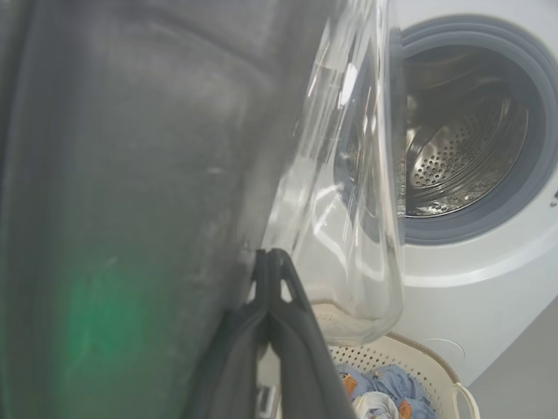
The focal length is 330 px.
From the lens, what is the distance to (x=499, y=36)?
423 millimetres

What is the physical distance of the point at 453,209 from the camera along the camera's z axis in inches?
22.13

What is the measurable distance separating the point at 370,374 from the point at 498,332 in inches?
9.54

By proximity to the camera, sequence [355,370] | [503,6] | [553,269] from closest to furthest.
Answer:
[503,6] → [553,269] → [355,370]

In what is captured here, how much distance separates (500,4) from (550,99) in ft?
0.472

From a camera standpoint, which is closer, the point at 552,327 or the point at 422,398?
the point at 422,398

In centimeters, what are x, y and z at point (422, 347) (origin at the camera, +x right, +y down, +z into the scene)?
(26.1, 25.3, 59.6)

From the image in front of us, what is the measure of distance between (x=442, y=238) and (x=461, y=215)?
0.049 m

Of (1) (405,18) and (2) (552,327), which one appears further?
(2) (552,327)

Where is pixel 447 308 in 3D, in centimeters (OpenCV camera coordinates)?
(30.3, 17.9, 59.2)

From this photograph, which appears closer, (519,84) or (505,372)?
(519,84)

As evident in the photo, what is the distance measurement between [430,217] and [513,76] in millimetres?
235

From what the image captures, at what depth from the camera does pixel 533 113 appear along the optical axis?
0.474m

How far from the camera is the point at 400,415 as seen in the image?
507mm

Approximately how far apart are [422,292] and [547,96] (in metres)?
0.352

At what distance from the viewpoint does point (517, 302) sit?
552mm

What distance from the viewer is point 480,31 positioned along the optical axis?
0.427 metres

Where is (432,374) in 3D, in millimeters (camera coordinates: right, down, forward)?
(280, 302, 594)

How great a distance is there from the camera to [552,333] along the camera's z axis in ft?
2.886

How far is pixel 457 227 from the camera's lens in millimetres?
553

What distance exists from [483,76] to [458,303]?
37.2cm

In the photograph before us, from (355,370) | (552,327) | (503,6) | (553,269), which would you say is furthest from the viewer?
(552,327)

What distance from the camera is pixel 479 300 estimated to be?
569 mm
